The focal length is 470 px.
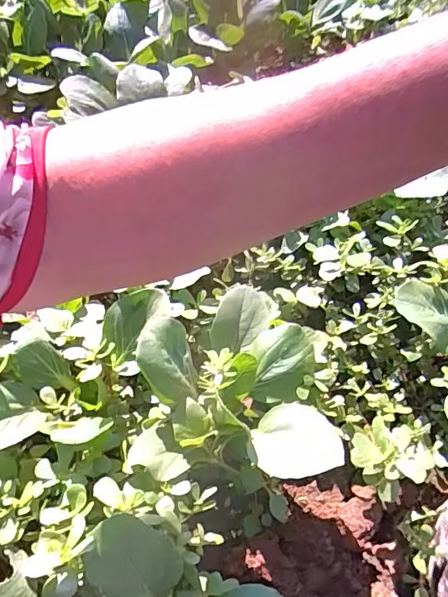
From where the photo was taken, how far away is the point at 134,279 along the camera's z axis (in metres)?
0.239

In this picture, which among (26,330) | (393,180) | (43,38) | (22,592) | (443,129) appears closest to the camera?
(443,129)

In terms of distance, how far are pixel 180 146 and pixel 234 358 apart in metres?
0.260

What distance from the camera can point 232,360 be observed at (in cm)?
42.2

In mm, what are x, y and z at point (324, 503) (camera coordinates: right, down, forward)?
(94, 193, 446)

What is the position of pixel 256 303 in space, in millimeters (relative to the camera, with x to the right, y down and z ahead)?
(32, 5, 457)

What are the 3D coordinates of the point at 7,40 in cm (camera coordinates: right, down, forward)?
(-28.1, -33.5, 61.6)

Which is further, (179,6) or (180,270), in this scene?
(179,6)

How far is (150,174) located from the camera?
7.71 inches

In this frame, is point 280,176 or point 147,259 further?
point 147,259

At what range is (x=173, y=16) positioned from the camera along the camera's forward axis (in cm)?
62.5

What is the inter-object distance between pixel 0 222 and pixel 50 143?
4.2 cm

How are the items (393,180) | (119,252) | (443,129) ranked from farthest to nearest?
(119,252) → (393,180) → (443,129)

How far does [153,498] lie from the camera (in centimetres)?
35.8

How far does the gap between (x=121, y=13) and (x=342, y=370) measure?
51.9 cm

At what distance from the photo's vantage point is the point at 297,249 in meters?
0.497

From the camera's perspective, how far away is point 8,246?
200mm

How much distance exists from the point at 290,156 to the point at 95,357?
26.8 cm

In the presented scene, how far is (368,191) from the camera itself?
202mm

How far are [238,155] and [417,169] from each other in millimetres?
73

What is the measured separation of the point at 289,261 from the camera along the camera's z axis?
49.8cm

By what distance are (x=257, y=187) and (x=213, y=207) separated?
0.021 m

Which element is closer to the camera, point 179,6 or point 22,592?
point 22,592
